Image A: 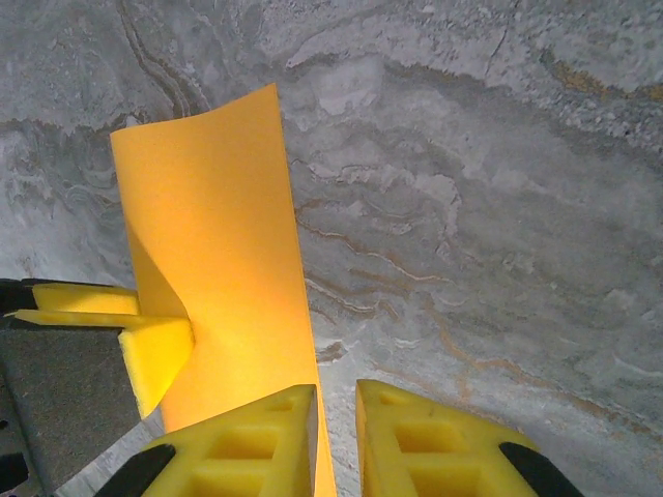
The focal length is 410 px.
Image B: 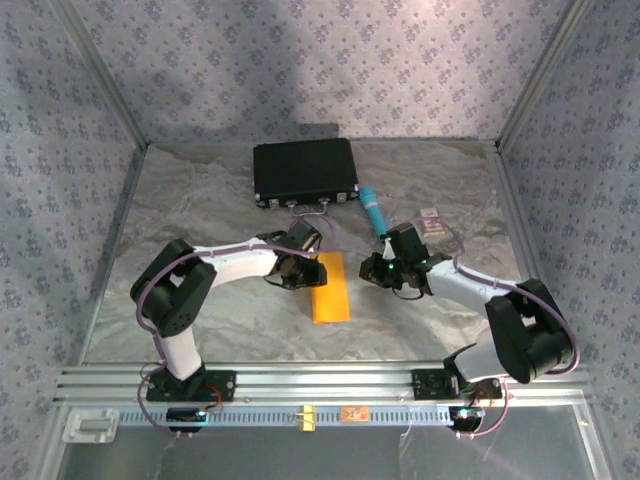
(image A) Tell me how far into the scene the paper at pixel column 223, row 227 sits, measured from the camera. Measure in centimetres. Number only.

16.7

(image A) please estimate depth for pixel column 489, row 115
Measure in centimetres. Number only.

10.1

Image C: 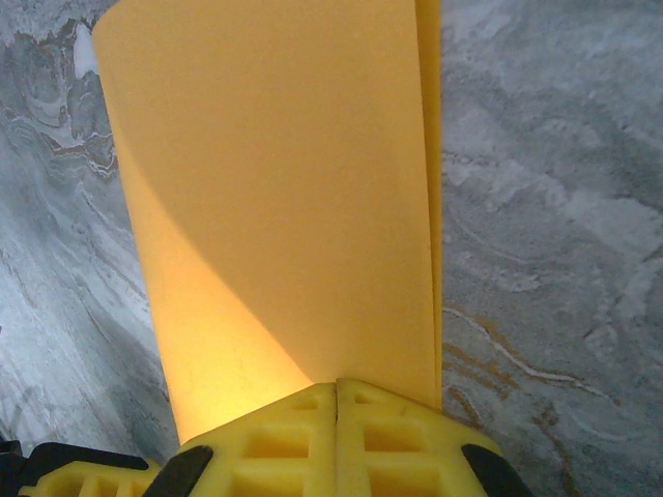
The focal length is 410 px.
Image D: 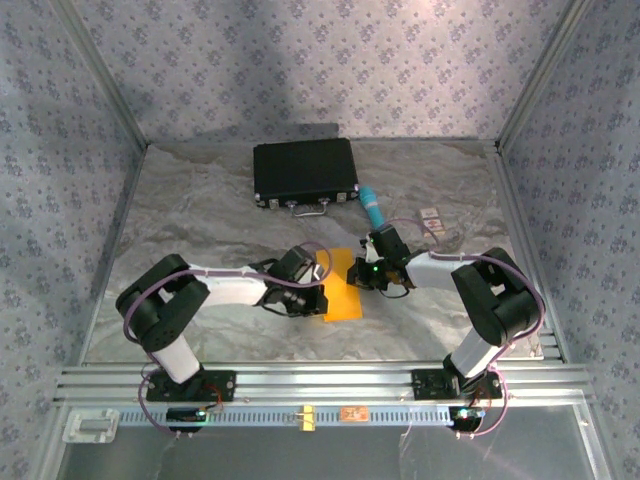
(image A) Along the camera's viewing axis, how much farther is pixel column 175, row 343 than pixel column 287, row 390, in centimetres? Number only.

8.2

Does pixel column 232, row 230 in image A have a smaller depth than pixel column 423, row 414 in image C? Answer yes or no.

no

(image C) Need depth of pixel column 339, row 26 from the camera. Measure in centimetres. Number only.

7.5

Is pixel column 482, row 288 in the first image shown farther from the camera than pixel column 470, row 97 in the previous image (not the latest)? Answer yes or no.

yes

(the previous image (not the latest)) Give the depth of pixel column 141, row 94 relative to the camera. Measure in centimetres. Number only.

12.0

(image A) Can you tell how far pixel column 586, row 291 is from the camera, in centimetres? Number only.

9.4

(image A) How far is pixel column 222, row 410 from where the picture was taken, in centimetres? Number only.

18.5

